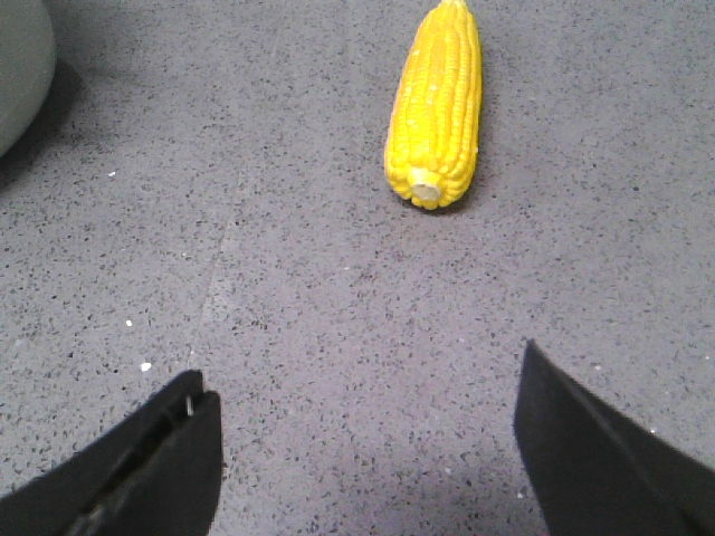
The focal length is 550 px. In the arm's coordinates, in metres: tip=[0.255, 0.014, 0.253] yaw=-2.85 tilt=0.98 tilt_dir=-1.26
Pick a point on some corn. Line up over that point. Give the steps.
Corn: pixel (430, 147)
Where the gripper would land: (380, 528)
Gap right in the picture: about 0.034 m
Gap up in the picture: about 0.172 m
Picture right, in the arm's axes = (cos(yaw), sin(yaw)) = (cos(-2.85), sin(-2.85)) = (-0.958, -0.287)
Picture up, in the arm's axes = (-sin(yaw), cos(yaw)) = (0.287, -0.958)
Move = gap right * picture right + gap up * picture up = 0.034 * (-0.958, -0.287) + 0.172 * (0.287, -0.958) = (0.017, -0.175) m
Goal = tip + move = (0.255, 0.014) + (0.017, -0.175) = (0.272, -0.161) m
Distance to move = sqrt(0.017^2 + (-0.175)^2) = 0.176 m
Lined up before moving (within 0.02 m)? 0.176 >= 0.02, so no
